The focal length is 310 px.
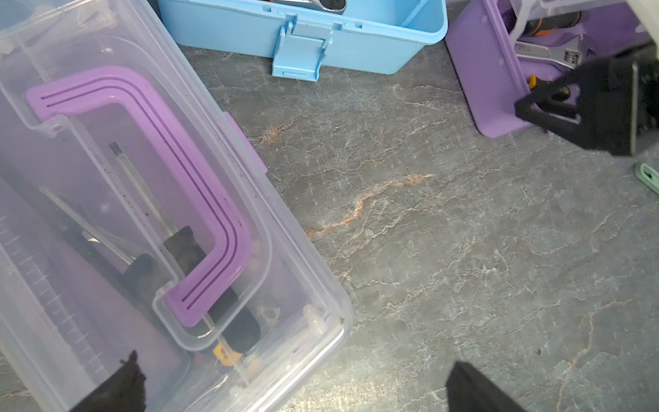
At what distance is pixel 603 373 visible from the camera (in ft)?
1.38

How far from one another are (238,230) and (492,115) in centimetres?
33.6

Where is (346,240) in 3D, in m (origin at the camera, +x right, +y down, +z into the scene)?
(0.015, 0.032, 0.319)

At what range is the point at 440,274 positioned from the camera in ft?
1.17

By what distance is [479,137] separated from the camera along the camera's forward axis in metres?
0.41

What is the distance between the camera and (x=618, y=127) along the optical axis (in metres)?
0.25

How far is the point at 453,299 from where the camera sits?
1.170 feet

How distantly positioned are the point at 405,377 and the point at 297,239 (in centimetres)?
22.2

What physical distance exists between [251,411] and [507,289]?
0.33 metres

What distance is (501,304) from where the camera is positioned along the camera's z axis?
380 mm

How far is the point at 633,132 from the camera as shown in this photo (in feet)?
0.80

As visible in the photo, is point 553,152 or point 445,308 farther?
point 553,152

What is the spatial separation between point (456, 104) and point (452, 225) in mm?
141

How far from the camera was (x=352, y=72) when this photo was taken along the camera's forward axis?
1.166ft

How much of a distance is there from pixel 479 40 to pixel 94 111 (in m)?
0.38

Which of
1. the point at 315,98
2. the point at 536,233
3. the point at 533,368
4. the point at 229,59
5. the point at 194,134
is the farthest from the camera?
the point at 536,233

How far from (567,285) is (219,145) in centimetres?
45.1

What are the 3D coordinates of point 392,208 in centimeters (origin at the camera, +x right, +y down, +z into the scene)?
(6.4, 0.2, 34.6)

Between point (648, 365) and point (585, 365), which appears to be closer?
point (585, 365)

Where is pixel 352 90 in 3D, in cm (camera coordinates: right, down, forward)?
(2.3, -12.0, 35.2)

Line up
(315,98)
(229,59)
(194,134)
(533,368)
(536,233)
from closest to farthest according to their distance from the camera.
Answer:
1. (194,134)
2. (229,59)
3. (315,98)
4. (533,368)
5. (536,233)

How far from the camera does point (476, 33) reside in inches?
14.56

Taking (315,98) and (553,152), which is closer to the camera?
(315,98)
